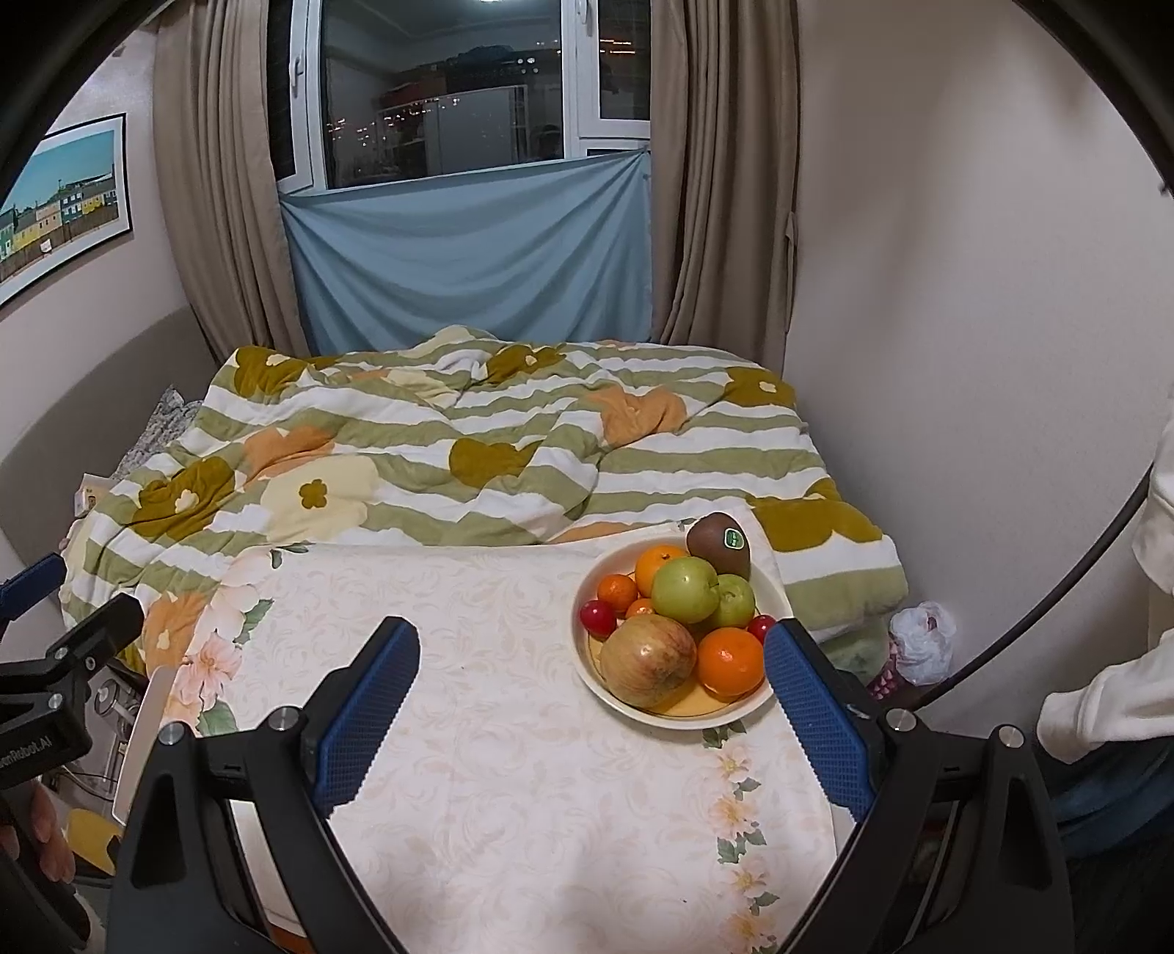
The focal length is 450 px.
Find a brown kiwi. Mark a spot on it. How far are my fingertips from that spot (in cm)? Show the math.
Where the fingertips would meet: pixel (591, 626), depth ≈ 12.9 cm
Brown kiwi: pixel (715, 538), depth ≈ 38.8 cm
Forward = object depth − fingertip depth = 38.8 − 12.9 = 25.9 cm
Right of the fingertips ≈ 11.2 cm
Down from the fingertips ≈ -0.5 cm
Distance = √(forward² + right² + down²) = √(25.9² + 11.2² + (-0.5)²) = 28.2 cm
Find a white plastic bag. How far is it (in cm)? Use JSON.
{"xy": [923, 630], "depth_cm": 63.1}
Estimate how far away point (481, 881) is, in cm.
22.8
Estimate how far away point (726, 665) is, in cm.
31.8
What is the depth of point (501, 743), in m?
0.317
